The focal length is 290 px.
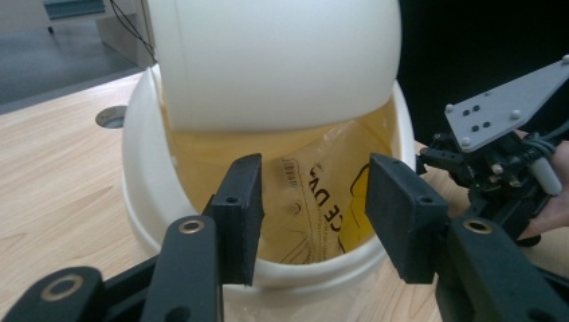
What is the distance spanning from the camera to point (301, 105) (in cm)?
9.8

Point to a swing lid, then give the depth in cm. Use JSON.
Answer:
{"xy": [275, 61], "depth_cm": 9.0}

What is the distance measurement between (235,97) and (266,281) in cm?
5.6

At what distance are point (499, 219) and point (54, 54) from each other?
2169mm

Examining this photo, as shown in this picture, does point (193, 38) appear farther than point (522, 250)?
No

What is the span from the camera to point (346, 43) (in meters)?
0.10

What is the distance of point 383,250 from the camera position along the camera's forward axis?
105 millimetres

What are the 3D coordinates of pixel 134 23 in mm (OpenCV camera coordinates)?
(-728, -670, 1404)

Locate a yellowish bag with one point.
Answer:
(322, 201)

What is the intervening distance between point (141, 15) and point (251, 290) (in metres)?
1.66

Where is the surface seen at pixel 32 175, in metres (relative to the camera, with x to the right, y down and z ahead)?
(-0.247, 0.014, 0.283)

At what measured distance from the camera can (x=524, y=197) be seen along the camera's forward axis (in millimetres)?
210

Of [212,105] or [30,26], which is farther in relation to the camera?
[30,26]

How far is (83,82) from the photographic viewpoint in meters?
1.48

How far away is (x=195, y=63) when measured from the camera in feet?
0.28

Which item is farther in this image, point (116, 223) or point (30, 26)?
point (30, 26)

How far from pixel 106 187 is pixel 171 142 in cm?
23.0

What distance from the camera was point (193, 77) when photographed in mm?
88

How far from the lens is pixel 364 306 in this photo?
0.23 metres
